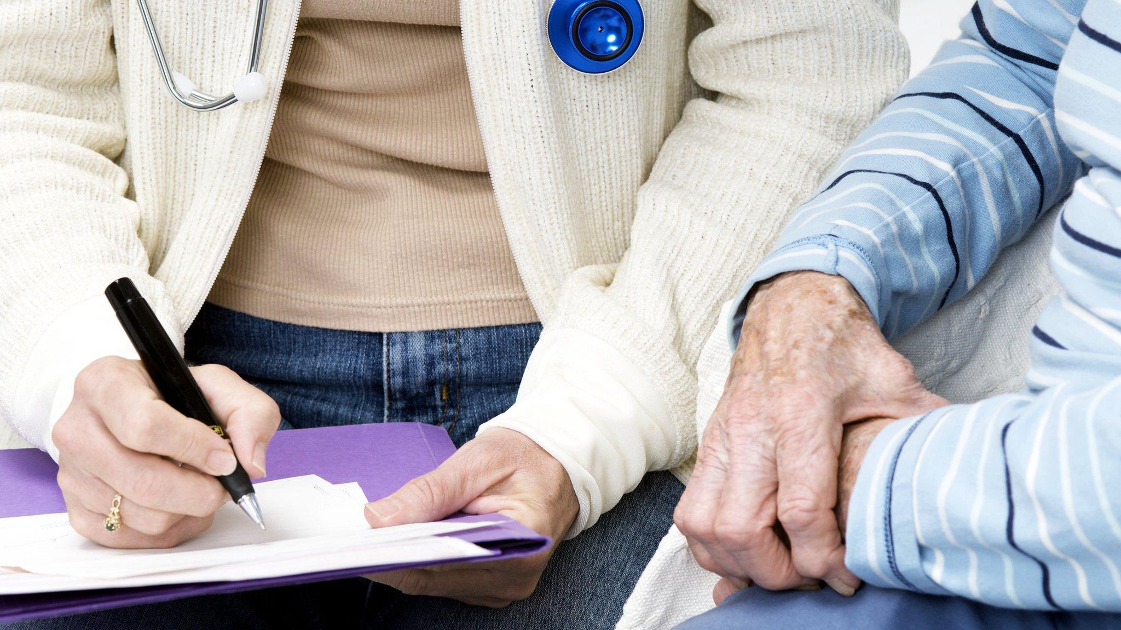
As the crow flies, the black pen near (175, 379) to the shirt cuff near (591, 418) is twenty centimetres.
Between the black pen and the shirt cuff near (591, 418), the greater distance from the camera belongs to the shirt cuff.
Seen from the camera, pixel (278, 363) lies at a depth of seventy-seven centimetres.
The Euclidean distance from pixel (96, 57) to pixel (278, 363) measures twenty centimetres.
